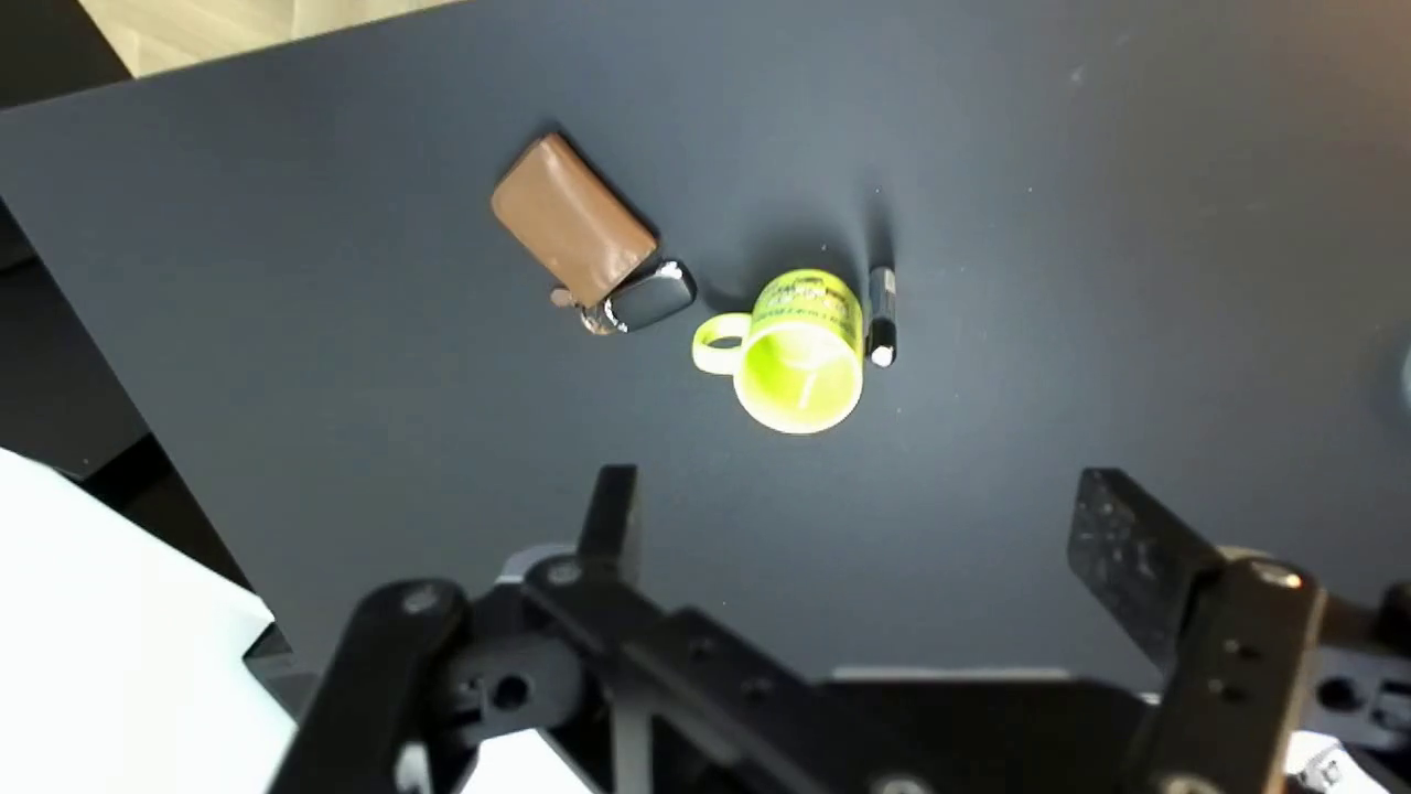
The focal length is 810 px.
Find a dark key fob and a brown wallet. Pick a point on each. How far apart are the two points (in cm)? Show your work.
Dark key fob: at (654, 293), depth ≈ 62.5 cm
Brown wallet: at (556, 205), depth ≈ 58.8 cm
Gap in the image plane ≈ 9.1 cm
Depth gap = 62.5 - 58.8 = 3.7 cm
Distance = √(gap in the image plane² + depth gap²) = √(9.1² + 3.7²) = 9.8 cm
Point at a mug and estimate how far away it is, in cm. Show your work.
Position in the image: (790, 365)
Edges: (757, 301), (834, 425)
Size in the image = √((834 - 757)² + (425 - 301)²) = 146 px
Physical size ≈ 10.4 cm
Distance from the camera = focal length · physical size / size in the image = 810 · 10.4 / 146 = 57.7 cm
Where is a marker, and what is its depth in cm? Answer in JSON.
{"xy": [884, 277], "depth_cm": 57.2}
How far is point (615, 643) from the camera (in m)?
0.095
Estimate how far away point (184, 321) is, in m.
0.733
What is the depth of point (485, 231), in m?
0.635
